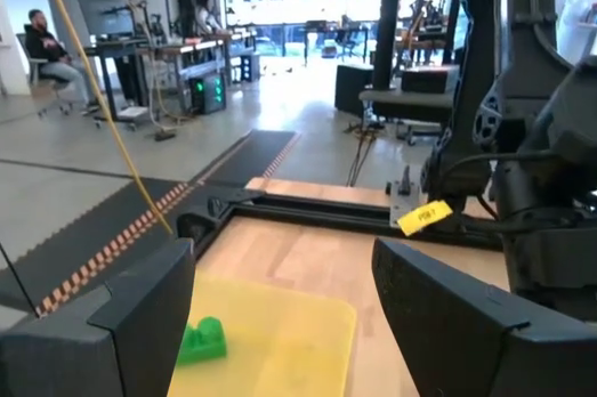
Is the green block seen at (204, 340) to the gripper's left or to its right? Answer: Left
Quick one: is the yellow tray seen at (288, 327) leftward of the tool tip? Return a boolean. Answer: False
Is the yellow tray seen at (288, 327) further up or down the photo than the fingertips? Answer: Down
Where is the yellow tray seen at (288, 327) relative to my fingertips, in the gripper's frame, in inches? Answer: Right: 1.3 inches / down: 9.3 inches / forward: 10.0 inches
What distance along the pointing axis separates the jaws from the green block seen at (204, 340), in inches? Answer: 9.0 inches
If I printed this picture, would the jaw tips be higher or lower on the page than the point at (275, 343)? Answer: Higher
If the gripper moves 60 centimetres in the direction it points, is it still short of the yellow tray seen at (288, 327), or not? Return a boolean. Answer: False
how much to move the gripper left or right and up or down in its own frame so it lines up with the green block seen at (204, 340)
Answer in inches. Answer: Left: 2.4 inches / down: 9.1 inches
